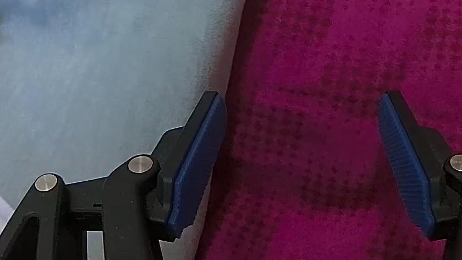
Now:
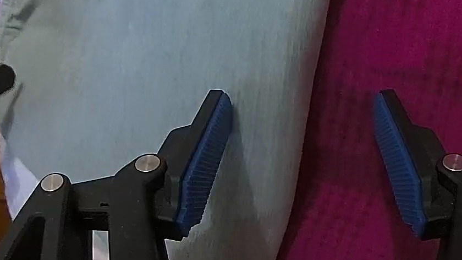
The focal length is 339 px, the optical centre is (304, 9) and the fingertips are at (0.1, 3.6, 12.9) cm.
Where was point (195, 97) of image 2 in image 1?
[124, 111]
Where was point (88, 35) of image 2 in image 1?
[37, 52]
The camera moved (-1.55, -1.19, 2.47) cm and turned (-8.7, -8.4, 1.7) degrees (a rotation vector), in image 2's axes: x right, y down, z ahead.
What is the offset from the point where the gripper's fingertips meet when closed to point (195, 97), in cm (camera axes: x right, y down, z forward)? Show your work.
Same point in image 1: (124, 111)
Lens distortion: too large to triangulate
Estimated depth ≈ 13.6 cm
Right of the camera ≈ -4.6 cm
Down from the camera ≈ 3.7 cm
From the fingertips = (right, down, depth) - fingertips = (-4.6, 3.7, 13.6) - (0.1, 3.6, 12.9) = (-4.7, 0.1, 0.7) cm
Between the fingers? maybe
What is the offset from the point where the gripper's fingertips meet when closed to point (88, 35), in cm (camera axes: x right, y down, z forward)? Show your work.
Same point in image 1: (37, 52)
Lens distortion: too large to triangulate
Estimated depth ≈ 18.3 cm
Right of the camera ≈ -13.7 cm
Down from the camera ≈ 1.6 cm
From the fingertips = (right, down, depth) - fingertips = (-13.7, 1.6, 18.3) - (0.1, 3.6, 12.9) = (-13.8, -2.0, 5.4) cm
Between the fingers? no
